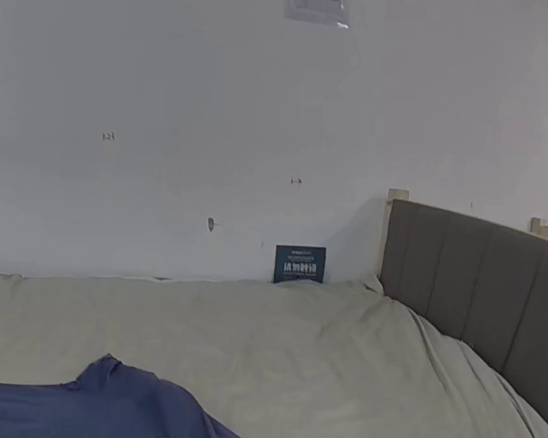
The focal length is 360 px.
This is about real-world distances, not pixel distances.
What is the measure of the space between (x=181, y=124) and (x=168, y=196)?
234 mm

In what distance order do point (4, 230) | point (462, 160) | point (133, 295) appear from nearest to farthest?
point (133, 295) → point (4, 230) → point (462, 160)

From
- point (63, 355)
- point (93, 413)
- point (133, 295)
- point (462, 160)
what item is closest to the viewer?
point (93, 413)

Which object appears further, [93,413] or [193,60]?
[193,60]

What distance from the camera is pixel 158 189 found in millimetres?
1109

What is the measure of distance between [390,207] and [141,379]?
0.956 meters

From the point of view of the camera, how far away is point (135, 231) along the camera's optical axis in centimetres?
110.7

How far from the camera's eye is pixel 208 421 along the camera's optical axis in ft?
1.402

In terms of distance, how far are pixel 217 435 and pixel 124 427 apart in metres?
0.133

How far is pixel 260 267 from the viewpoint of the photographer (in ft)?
3.956

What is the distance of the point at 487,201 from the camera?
4.425 ft

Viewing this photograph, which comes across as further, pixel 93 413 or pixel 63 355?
pixel 63 355

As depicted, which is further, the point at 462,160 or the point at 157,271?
the point at 462,160

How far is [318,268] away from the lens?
1245mm

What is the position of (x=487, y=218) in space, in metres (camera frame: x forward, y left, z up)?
(1.360, -0.897, 0.039)

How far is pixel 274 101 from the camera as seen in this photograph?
3.757 ft

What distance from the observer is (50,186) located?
1.031m

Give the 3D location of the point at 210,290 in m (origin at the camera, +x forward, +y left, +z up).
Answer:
(1.015, 0.182, -0.207)

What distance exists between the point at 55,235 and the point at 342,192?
0.987 m

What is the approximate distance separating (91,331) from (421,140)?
1226mm

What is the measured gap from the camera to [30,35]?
37.35 inches

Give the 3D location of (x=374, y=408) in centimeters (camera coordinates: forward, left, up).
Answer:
(51.0, -17.5, -28.8)

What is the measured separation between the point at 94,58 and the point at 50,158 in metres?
0.367
